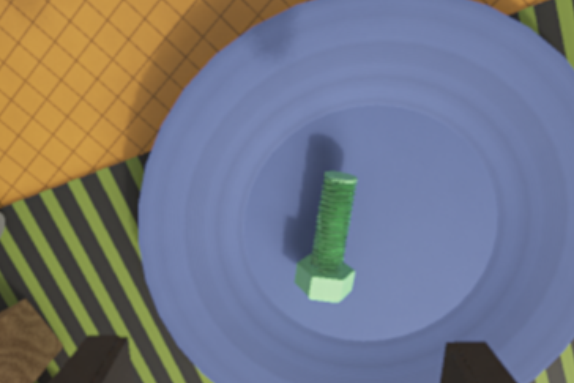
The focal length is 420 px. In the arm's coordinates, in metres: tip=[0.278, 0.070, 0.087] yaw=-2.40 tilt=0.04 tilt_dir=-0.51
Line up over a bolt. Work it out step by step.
Bolt: pixel (330, 243)
Going straight down, the gripper lands at: (291, 223)
Offset right in the picture ≈ 0.018 m
Offset up in the picture ≈ -0.002 m
Picture right, in the arm's axes = (cos(yaw), sin(yaw)) = (cos(-2.40), sin(-2.40)) = (-0.737, -0.675)
Picture up, in the arm's axes = (-sin(yaw), cos(yaw)) = (0.675, -0.737)
Move = offset right × picture right + offset up × picture up = 0.018 × (-0.737, -0.675) + (-0.002) × (0.675, -0.737) = (-0.015, -0.011) m
Goal = tip + move = (0.278, 0.070) + (-0.015, -0.011) = (0.263, 0.059) m
Length of the move = √((-0.015)² + (-0.011)²) = 0.019 m
Lined up before the move (within 0.02 m)? 0.019 < 0.02, so yes
